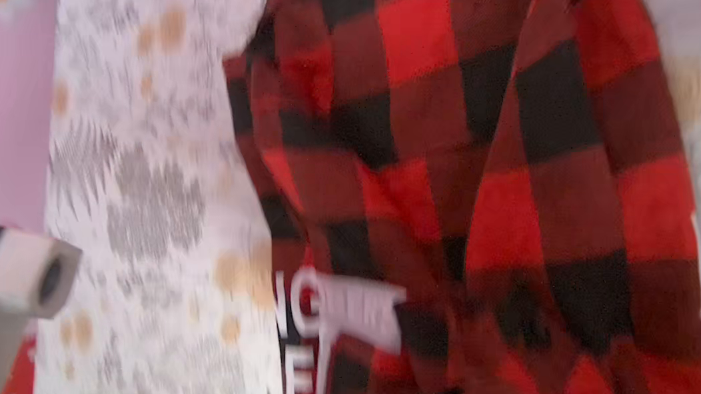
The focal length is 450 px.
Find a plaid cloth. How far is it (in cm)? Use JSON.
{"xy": [456, 123], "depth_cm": 21.6}
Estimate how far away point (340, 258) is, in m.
0.217
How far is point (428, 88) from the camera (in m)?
0.221
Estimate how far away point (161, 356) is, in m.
0.391
